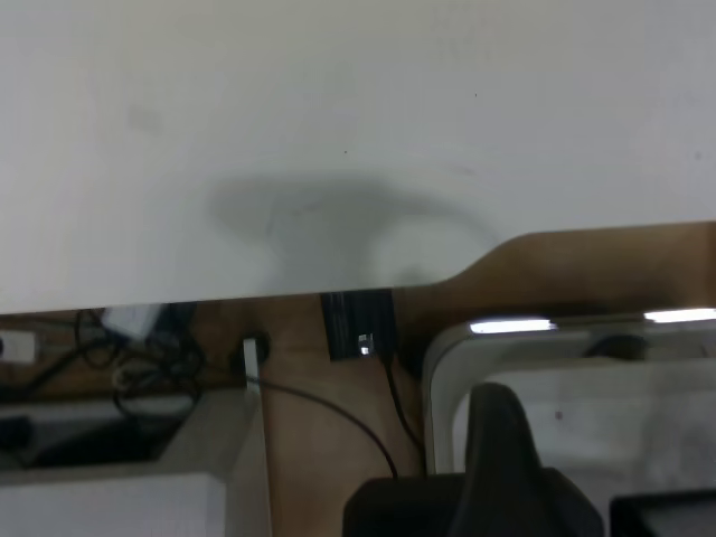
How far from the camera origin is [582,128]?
37.4cm

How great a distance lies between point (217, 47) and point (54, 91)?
0.09m

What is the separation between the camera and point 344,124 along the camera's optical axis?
1.211 feet

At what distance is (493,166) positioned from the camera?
375 millimetres

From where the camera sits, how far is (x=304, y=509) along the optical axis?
102.0 cm

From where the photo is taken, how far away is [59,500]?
642 millimetres

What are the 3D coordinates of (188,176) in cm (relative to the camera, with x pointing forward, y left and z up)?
(37.0, 9.5, 5.4)

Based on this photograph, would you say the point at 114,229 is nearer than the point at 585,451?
Yes

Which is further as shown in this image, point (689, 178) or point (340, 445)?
point (340, 445)

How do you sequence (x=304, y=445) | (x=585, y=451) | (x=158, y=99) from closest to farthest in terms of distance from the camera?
(x=158, y=99), (x=585, y=451), (x=304, y=445)

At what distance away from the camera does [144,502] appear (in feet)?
2.12

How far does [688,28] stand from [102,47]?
309 millimetres

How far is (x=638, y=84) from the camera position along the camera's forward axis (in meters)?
0.37

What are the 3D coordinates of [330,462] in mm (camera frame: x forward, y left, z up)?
(1016, 52, -276)

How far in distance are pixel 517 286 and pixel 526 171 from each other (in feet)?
1.96

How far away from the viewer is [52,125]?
36.4 cm

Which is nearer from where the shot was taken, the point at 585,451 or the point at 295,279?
the point at 295,279

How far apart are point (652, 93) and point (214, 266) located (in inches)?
10.05

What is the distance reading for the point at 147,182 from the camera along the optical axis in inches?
14.56

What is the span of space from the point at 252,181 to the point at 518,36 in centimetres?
16.1

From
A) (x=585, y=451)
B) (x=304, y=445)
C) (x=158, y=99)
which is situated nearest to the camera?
(x=158, y=99)

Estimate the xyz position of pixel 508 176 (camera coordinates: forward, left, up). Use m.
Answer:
(0.376, -0.078, 0.055)

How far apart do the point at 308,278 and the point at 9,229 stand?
16.1 cm
